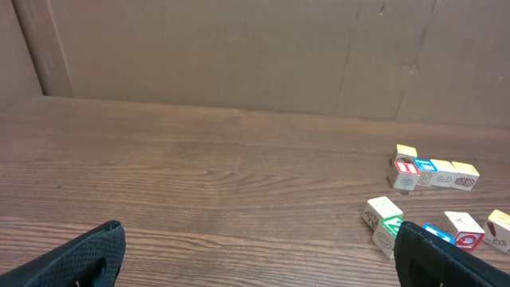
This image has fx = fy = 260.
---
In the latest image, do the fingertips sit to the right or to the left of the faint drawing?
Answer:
left
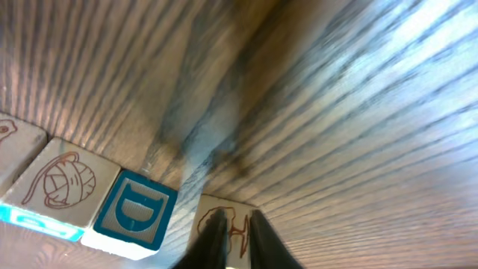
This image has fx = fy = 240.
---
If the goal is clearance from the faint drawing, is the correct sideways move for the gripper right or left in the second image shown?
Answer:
right
